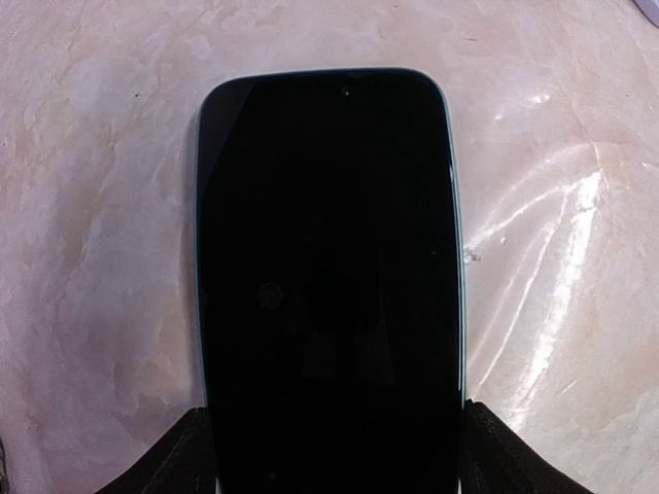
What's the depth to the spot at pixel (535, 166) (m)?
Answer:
The spot at pixel (535, 166) sits about 0.099 m away.
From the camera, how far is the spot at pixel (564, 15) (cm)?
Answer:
Estimated at 10.1 cm.
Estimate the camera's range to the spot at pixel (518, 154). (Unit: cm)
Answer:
10.0 cm, roughly.
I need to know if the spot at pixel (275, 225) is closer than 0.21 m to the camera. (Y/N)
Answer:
Y.
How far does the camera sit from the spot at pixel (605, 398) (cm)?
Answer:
Its depth is about 9.2 cm.
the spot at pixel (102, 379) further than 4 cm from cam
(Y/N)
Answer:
Y.
